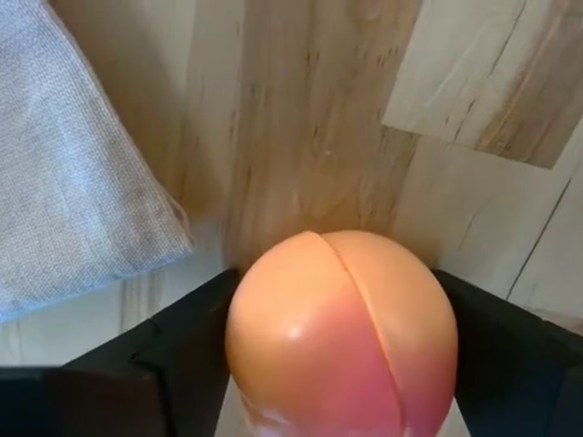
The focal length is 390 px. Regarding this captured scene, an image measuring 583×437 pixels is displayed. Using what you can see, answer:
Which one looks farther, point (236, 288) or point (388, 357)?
point (236, 288)

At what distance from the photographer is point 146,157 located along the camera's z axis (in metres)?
0.10

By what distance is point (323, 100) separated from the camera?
0.09m

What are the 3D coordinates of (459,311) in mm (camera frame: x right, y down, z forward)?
(37, 21, 85)

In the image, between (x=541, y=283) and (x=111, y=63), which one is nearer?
(x=111, y=63)

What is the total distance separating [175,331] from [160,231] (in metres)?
0.03

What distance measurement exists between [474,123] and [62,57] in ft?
0.29

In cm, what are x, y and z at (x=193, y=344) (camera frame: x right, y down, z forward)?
(-1.7, 2.3, 7.1)

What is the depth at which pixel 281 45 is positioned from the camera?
8.4cm

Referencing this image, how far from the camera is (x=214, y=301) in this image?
8.4 cm

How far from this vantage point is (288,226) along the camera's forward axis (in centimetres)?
10.3

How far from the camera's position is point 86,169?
0.09 meters

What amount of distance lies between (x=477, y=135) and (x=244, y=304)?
0.218ft

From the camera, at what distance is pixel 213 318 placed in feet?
0.26

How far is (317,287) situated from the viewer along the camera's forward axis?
7.6 cm

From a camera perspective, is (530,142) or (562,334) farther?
(530,142)

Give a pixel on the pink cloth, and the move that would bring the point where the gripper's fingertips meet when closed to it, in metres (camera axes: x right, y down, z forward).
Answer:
(23, 170), offset (-0.075, -0.032, -0.017)

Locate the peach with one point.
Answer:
(339,334)
